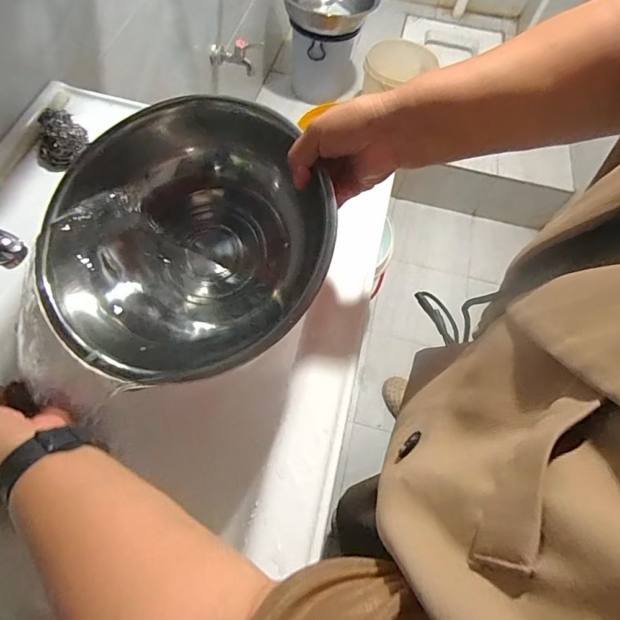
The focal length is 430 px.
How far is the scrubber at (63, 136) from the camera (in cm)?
51.1
